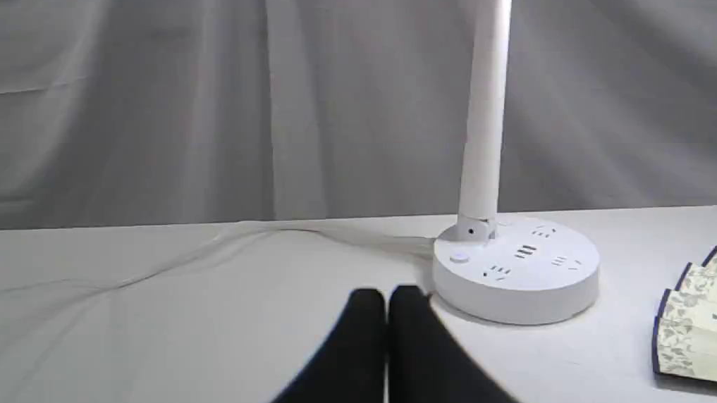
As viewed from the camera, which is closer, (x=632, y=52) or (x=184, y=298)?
(x=184, y=298)

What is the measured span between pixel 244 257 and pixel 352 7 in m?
0.872

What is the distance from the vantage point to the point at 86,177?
60.03 inches

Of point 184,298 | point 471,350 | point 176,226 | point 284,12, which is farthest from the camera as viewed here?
point 284,12

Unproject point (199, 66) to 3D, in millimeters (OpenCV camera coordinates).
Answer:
(-352, -300, 1412)

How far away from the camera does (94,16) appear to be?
1.410 meters

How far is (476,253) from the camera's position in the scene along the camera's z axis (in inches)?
21.86

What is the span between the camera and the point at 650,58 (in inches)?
56.22

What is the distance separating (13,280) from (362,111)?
2.976 ft

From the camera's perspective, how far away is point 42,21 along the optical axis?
1.429m

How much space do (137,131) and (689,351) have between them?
1286 millimetres

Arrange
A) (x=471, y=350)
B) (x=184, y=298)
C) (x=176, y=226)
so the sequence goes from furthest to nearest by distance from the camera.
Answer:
1. (x=176, y=226)
2. (x=184, y=298)
3. (x=471, y=350)

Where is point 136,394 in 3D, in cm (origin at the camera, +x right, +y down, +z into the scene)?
(-15.5, 13.5, 45.7)

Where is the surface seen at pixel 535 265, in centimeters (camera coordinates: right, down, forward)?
(14.8, 5.4, 53.1)

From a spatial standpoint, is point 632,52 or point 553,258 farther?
point 632,52

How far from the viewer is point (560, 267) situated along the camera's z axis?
0.527m

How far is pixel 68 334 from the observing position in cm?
53.3

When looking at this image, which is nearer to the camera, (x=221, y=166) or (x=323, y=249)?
(x=323, y=249)

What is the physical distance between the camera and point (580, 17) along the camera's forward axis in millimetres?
1398

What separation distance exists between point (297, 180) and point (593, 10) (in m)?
0.767

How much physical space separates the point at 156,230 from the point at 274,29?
30.84 inches

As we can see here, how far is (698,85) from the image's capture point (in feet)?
4.737

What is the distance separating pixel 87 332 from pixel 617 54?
4.213 feet
